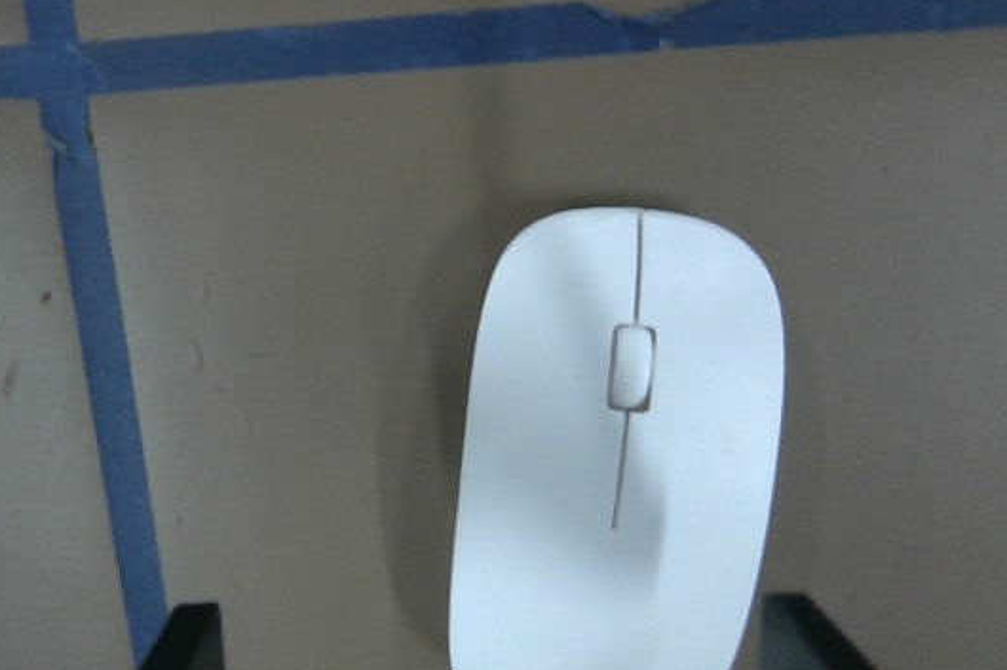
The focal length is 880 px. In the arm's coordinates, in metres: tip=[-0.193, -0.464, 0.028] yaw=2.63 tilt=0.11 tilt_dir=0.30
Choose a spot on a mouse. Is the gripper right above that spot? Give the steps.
Mouse: at (626, 393)
Spot straight below the gripper: (485, 580)
Error right in the picture: about 0.026 m
Error up in the picture: about 0.039 m
Picture right, in the arm's axes = (cos(yaw), sin(yaw)) = (cos(2.63), sin(2.63)) = (-0.872, 0.490)
Picture up, in the arm's axes = (-sin(yaw), cos(yaw)) = (-0.490, -0.872)
Move = error right * picture right + error up * picture up = 0.026 * (-0.872, 0.490) + 0.039 * (-0.490, -0.872) = (-0.042, -0.021) m
Goal = tip + move = (-0.193, -0.464) + (-0.042, -0.021) = (-0.235, -0.485) m
Length of the move = sqrt((-0.042)^2 + (-0.021)^2) = 0.047 m
Lined up (within 0.02 m)? 0.047 >= 0.02, so no
